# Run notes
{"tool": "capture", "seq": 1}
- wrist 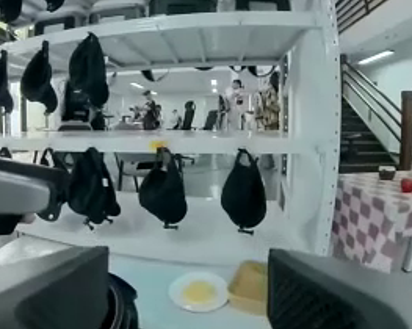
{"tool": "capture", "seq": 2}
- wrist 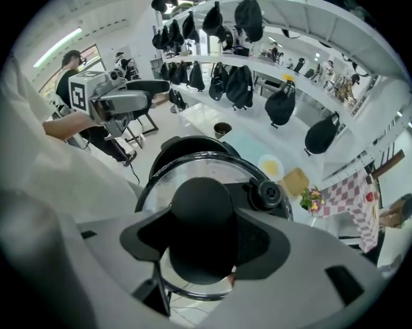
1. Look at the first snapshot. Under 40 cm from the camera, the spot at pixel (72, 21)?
no
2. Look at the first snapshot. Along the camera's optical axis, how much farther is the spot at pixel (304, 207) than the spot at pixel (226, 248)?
34.0 cm
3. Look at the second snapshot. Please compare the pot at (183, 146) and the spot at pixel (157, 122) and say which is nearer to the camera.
the pot at (183, 146)
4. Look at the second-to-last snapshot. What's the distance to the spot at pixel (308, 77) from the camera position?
111.7 cm
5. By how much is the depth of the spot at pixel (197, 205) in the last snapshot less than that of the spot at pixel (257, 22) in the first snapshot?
58.7 cm
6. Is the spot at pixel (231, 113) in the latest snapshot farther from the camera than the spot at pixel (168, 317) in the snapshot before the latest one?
yes
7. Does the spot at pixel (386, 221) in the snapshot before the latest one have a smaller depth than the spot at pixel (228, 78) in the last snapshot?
no
